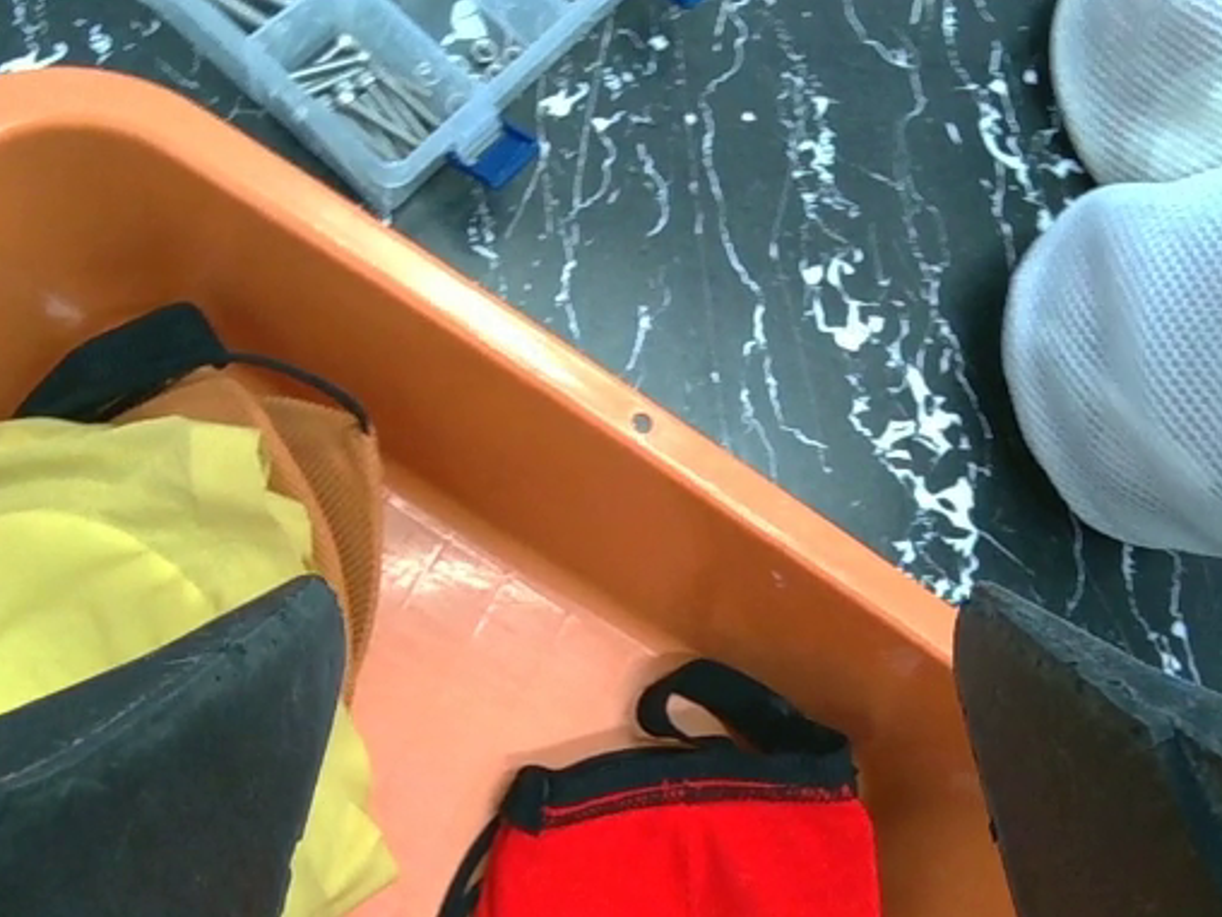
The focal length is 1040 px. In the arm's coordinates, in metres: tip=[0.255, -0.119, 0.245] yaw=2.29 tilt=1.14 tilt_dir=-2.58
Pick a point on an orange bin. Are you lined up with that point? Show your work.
Orange bin: pixel (61, 205)
Where the gripper would land if lowered straight down: (447, 670)
Error right in the image ≈ -0.117 m
Error up in the image ≈ 0.117 m
Image right, in the arm's axes = (cos(yaw), sin(yaw)) = (cos(2.29), sin(2.29)) = (-0.659, 0.752)
Image up, in the arm's axes = (-sin(yaw), cos(yaw)) = (-0.752, -0.659)
Move = error right · image right + error up · image up = -0.117 · (-0.659, 0.752) + 0.117 · (-0.752, -0.659) = (-0.011, -0.165) m
New position = tip + move = (0.255, -0.119) + (-0.011, -0.165) = (0.244, -0.284) m
Distance to move = √((-0.011)² + (-0.165)²) = 0.165 m
Lined up (within 0.02 m)? 0.165 ≥ 0.02, so no
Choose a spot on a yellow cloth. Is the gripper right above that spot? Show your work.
Yellow cloth: pixel (61, 537)
Where the gripper would land if lowered straight down: (447, 670)
Error right in the image ≈ -0.108 m
Error up in the image ≈ 0.028 m
Image right, in the arm's axes = (cos(yaw), sin(yaw)) = (cos(2.29), sin(2.29)) = (-0.659, 0.752)
Image up, in the arm's axes = (-sin(yaw), cos(yaw)) = (-0.752, -0.659)
Move = error right · image right + error up · image up = -0.108 · (-0.659, 0.752) + 0.028 · (-0.752, -0.659) = (0.050, -0.100) m
New position = tip + move = (0.255, -0.119) + (0.050, -0.100) = (0.305, -0.219) m
Distance to move = √(0.050² + (-0.100)²) = 0.112 m
Lined up (within 0.02 m)? 0.112 ≥ 0.02, so no
